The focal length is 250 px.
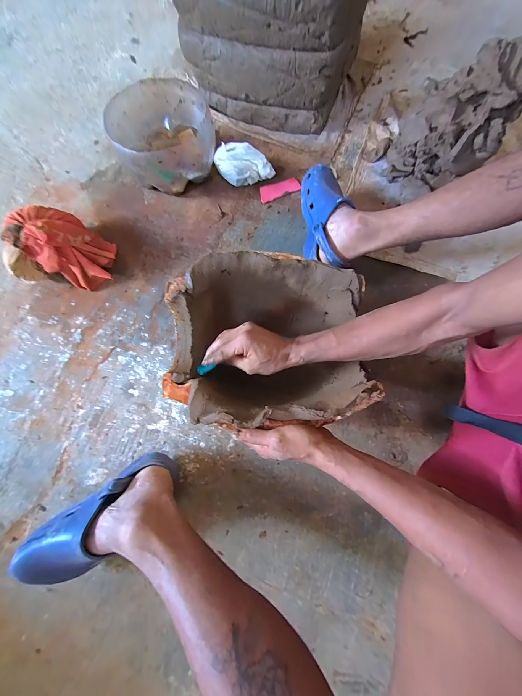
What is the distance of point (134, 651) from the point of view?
42.1 centimetres

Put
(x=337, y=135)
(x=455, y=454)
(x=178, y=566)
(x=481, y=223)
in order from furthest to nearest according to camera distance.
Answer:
1. (x=337, y=135)
2. (x=481, y=223)
3. (x=455, y=454)
4. (x=178, y=566)

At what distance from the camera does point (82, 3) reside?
929mm

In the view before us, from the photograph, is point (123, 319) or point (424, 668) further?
point (123, 319)

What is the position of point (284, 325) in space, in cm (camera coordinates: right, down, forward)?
(5.0, -4.8, 53.1)

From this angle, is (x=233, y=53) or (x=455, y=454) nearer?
(x=455, y=454)

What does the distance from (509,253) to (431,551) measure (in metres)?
0.66

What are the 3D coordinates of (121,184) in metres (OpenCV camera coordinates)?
(-0.378, -0.442, 0.680)

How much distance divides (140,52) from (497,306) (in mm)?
1259

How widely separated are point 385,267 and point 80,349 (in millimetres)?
721

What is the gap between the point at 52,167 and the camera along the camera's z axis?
70.2 cm

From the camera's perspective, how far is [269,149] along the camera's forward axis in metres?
0.70

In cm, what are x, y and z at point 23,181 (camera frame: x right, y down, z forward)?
(-64.2, -45.1, 68.1)

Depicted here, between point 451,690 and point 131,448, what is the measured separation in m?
0.53

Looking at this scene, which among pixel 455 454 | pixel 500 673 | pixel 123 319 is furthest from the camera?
pixel 123 319

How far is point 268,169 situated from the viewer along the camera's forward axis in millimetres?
633

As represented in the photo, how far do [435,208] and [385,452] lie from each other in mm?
453

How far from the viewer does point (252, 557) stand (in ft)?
1.48

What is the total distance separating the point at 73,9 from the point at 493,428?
1763 millimetres

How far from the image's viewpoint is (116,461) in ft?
1.65

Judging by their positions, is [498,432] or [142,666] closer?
[498,432]

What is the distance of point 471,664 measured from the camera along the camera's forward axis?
247 millimetres

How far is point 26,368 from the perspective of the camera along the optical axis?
0.55 metres
